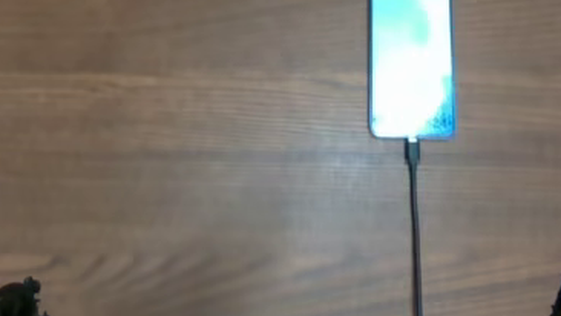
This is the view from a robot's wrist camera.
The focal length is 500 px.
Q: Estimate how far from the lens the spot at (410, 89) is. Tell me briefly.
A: Measured from the camera, the spot at (410, 89) is 443 millimeters away.
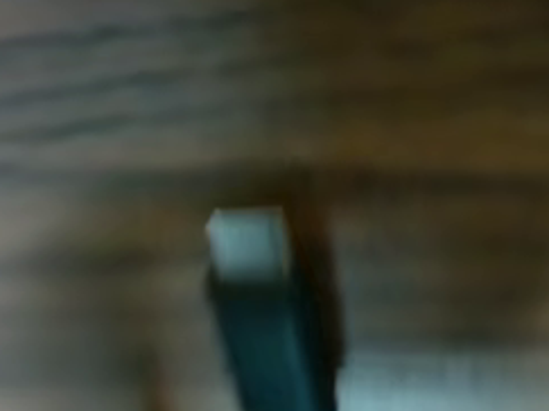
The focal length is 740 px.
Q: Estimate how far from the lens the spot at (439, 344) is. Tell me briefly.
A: Measured from the camera, the spot at (439, 344) is 85 millimeters away.
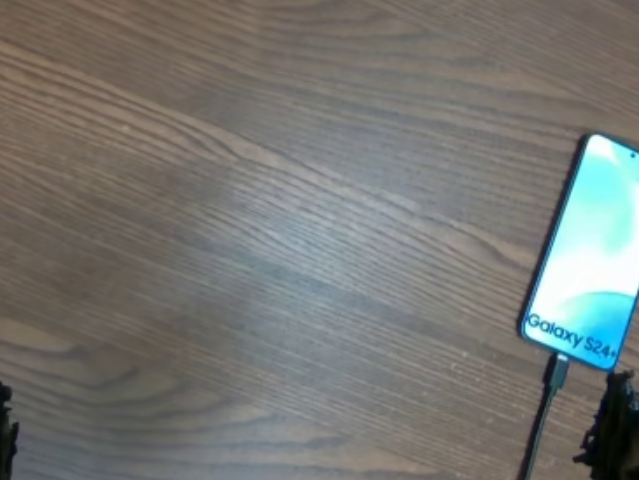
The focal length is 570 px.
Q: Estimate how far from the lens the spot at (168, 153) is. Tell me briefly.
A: Measured from the camera, the spot at (168, 153) is 364 millimeters away.
